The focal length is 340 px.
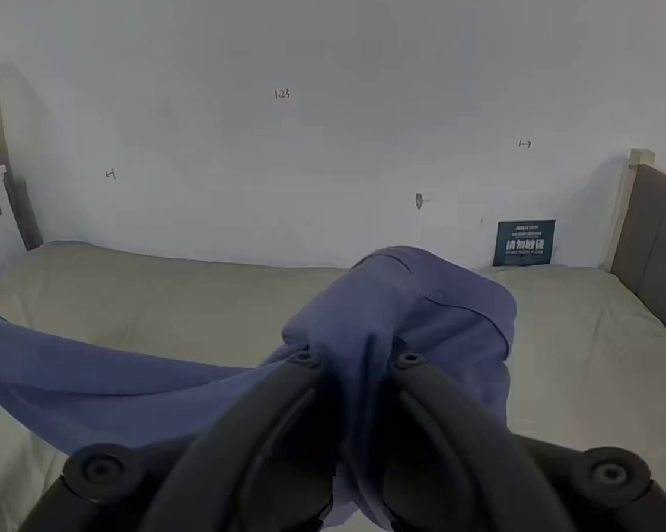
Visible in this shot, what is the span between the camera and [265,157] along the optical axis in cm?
82.3

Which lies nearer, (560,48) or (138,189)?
(560,48)

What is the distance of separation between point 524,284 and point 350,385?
816mm

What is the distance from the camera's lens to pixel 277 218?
91.0 centimetres

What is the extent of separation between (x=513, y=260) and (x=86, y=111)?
55.36 inches

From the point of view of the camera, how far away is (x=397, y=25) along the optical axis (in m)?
0.60

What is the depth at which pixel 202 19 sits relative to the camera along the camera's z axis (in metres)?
0.65

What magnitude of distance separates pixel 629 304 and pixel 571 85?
556 mm

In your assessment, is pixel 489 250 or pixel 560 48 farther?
pixel 489 250

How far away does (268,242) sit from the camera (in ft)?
3.13

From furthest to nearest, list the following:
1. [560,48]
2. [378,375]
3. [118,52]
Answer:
[118,52] > [560,48] > [378,375]

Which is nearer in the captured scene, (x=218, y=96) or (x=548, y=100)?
(x=548, y=100)

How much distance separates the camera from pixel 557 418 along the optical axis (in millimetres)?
441

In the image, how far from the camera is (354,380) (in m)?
0.10

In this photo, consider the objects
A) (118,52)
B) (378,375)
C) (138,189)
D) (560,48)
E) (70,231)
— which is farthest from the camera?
(70,231)

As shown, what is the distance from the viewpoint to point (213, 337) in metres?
0.70

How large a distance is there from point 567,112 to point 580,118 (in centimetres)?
4.5

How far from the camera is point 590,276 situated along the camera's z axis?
0.73 metres

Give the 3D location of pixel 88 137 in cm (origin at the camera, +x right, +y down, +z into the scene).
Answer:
(-83.0, -37.1, 87.9)

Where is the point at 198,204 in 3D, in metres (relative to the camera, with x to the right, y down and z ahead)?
(-0.396, -0.165, 0.928)

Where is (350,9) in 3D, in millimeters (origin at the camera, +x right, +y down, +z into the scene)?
(30, -566, 599)

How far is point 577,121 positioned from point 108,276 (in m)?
1.39

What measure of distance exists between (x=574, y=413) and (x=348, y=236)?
0.68 m
